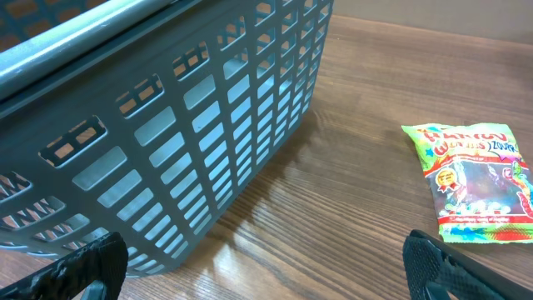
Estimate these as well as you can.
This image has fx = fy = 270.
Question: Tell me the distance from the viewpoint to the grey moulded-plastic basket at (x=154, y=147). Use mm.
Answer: 163

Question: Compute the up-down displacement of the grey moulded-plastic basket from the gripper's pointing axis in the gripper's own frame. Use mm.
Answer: up: 2

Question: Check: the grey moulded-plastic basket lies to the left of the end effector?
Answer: Yes

